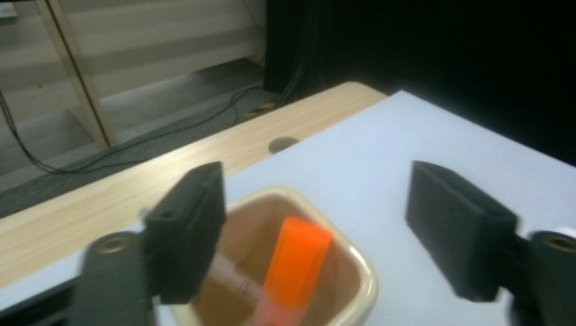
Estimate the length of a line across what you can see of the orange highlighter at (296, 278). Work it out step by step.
Real span: about 2.2 cm
Endpoints: (269, 269), (314, 284)
Span in the image = sqrt((314 - 269)^2 + (284 - 269)^2) = 47 px
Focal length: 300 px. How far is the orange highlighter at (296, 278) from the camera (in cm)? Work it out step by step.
Depth = focal length * real span / span in the image = 300 * 2.2 / 47 = 14.0 cm
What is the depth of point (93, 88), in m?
1.17
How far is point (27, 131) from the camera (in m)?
1.36
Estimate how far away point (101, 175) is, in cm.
119.1
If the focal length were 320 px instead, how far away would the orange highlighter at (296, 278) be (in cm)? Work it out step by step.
Depth = focal length * real span / span in the image = 320 * 2.2 / 47 = 15.0 cm
